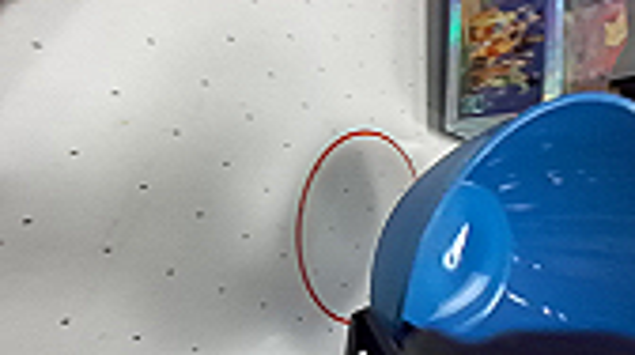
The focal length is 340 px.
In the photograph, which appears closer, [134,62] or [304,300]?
[134,62]

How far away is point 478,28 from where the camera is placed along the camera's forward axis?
0.800 ft

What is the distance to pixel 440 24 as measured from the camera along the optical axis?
0.295 metres

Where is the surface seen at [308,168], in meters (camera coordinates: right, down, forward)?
(-0.005, -0.005, 0.193)

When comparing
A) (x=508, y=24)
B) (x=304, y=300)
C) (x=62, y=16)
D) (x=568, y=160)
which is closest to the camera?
(x=62, y=16)

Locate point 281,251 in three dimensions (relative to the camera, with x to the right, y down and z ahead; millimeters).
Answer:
(-19, 39, 181)

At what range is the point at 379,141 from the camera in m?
0.236

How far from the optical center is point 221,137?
159 millimetres

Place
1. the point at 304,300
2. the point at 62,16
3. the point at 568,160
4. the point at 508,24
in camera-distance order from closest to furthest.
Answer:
the point at 62,16 → the point at 568,160 → the point at 304,300 → the point at 508,24

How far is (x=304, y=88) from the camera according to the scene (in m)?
0.193

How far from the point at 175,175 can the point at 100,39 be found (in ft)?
0.189

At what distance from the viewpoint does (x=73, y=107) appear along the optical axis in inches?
4.80

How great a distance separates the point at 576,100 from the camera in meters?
0.117

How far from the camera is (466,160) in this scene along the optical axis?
10.3cm

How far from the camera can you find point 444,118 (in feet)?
0.864

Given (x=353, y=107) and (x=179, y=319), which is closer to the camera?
(x=179, y=319)

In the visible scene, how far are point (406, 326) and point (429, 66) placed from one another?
0.755 feet

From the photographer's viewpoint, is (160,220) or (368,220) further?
(368,220)

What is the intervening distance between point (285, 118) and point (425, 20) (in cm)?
17.2

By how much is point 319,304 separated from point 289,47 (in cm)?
14.4

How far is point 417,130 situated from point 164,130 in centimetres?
18.9

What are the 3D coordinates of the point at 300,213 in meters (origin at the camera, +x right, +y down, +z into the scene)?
(-0.009, 0.020, 0.189)

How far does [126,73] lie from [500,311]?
20.9cm
